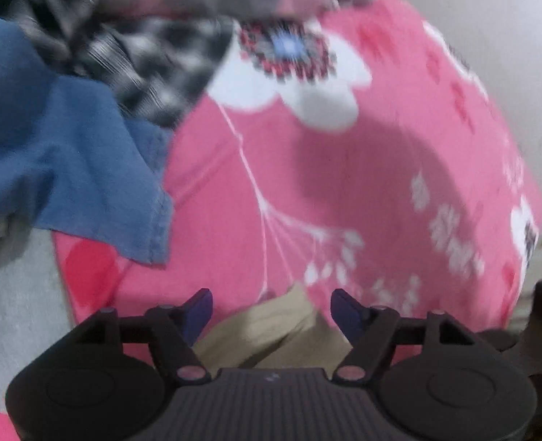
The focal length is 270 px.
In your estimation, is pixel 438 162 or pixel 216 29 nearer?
pixel 216 29

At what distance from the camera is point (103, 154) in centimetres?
16.0

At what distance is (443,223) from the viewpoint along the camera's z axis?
277mm

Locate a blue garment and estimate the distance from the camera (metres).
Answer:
(87, 171), 0.163 metres

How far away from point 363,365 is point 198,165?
7.23 inches

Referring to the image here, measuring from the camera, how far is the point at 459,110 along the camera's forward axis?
376 mm

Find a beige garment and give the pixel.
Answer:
[269, 335]

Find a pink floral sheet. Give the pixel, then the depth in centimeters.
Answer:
[342, 185], 24.1 centimeters

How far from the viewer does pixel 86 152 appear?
160mm

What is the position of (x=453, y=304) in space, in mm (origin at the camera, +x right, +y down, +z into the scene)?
(216, 97, 254)

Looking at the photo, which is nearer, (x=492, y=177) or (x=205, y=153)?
(x=205, y=153)

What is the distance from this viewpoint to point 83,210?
16.5cm

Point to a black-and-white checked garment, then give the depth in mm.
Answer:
(149, 73), 198 mm

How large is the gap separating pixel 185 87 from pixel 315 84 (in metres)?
0.138

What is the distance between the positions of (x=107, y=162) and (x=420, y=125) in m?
0.362

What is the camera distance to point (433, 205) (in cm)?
27.7

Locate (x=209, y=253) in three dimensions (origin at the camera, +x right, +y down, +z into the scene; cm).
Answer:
(-4.5, 2.4, 19.2)

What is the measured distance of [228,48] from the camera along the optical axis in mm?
237

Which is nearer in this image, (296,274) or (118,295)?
(118,295)

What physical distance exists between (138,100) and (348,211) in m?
0.207

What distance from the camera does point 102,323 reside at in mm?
76
